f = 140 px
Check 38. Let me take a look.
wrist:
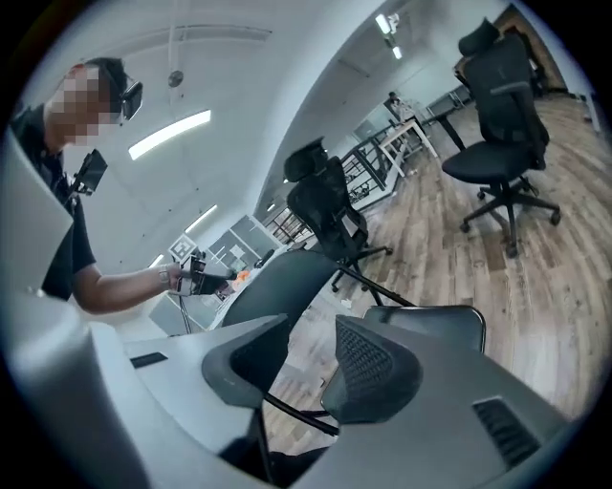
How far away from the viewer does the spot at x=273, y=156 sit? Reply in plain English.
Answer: The depth of the spot at x=273, y=156 is 2.88 m.
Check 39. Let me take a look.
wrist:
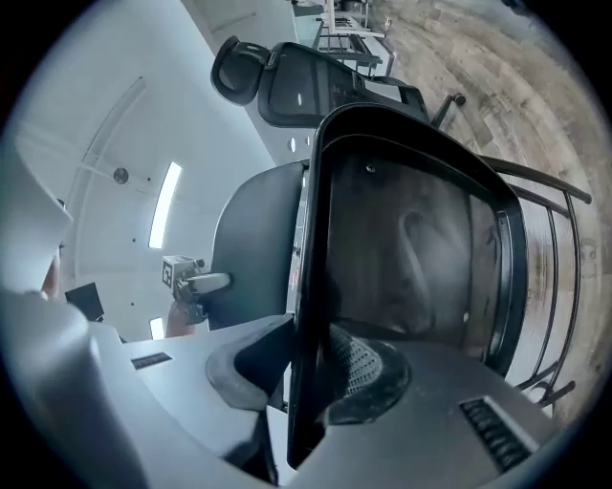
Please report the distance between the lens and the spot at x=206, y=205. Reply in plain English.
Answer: The picture puts the spot at x=206, y=205 at a depth of 2.87 m.
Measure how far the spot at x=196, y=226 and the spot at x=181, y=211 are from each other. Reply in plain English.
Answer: The segment joining the spot at x=196, y=226 and the spot at x=181, y=211 has a length of 0.52 m.
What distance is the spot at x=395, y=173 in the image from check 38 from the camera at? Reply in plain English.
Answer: Looking through the camera, the spot at x=395, y=173 in the image from check 38 is about 2.50 m away.
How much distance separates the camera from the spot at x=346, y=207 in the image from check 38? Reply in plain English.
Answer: The spot at x=346, y=207 in the image from check 38 sits 1.04 m from the camera.
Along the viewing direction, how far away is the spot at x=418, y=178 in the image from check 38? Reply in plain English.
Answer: The picture puts the spot at x=418, y=178 in the image from check 38 at a depth of 1.70 m.
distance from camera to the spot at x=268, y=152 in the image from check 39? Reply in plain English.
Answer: The spot at x=268, y=152 in the image from check 39 sits 2.77 m from the camera.
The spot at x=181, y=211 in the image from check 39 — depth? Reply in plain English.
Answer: By my estimate, the spot at x=181, y=211 in the image from check 39 is 2.26 m from the camera.
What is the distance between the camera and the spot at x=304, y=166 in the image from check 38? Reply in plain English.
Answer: Relative to the camera, the spot at x=304, y=166 in the image from check 38 sits at a depth of 0.74 m.
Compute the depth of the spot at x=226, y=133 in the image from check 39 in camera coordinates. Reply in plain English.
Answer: The spot at x=226, y=133 in the image from check 39 sits 2.22 m from the camera.
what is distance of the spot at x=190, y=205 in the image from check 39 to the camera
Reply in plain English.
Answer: Along the camera's viewing axis, the spot at x=190, y=205 in the image from check 39 is 2.44 m out.
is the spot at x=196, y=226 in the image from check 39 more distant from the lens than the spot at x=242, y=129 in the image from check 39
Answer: yes
